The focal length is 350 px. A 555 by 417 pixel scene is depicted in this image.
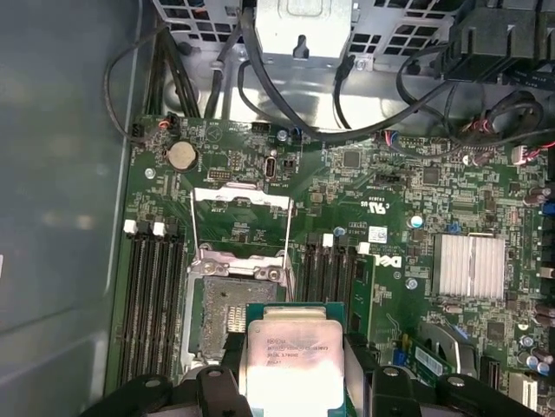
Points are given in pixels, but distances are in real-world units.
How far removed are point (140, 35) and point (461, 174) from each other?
0.258 m

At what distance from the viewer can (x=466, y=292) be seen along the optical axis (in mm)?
231

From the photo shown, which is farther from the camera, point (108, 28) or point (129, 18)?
point (129, 18)

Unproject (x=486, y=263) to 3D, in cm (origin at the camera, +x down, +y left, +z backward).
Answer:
(3.5, -14.4, -23.3)

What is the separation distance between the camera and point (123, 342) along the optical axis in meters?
0.242

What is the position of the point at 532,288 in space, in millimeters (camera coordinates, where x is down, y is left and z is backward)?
(54, -182, -241)

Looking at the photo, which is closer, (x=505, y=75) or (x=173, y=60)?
(x=505, y=75)

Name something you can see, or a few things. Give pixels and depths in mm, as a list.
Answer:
- finned heatsink (473,265): 233 mm
- cpu cover (270,201): 249 mm

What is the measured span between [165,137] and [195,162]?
3.1 centimetres

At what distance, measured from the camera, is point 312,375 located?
0.153 meters

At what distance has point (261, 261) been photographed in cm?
23.7

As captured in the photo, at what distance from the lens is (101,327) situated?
0.776 ft

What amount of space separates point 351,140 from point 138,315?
0.199m

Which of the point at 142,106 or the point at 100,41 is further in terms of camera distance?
the point at 142,106

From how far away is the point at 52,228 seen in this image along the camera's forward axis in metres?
0.179

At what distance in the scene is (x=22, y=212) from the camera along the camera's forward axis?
0.157m

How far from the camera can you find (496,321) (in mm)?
240

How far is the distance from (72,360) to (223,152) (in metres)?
0.166
